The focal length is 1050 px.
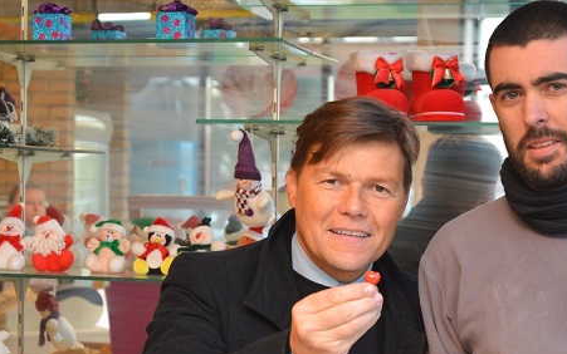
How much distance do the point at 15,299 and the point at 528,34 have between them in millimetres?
2343

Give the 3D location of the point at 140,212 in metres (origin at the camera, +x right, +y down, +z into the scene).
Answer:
(-0.49, 0.12, 3.62)

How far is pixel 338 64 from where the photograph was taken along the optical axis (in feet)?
11.2

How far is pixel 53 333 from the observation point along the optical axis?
3603 mm

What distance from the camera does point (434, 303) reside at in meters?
1.86

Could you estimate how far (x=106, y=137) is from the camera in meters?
3.66

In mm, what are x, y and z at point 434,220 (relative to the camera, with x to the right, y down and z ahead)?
(460, 132, 3189)

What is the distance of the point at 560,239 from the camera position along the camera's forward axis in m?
1.78

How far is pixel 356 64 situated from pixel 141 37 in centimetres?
82

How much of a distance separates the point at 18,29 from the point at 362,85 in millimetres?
1376

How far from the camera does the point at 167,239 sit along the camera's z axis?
3218mm

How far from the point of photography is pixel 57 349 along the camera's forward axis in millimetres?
3608

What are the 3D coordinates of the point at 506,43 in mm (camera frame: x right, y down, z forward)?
(383, -230, 1804)

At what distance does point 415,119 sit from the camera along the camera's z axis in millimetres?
2954

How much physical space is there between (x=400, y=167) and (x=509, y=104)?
8.6 inches

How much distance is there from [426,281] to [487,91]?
1.42 meters

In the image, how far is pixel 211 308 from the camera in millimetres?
1883

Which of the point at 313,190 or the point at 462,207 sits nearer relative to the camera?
the point at 313,190

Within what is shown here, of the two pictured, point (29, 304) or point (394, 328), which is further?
point (29, 304)

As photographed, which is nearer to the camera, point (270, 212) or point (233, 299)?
point (233, 299)

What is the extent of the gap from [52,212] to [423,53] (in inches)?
56.2
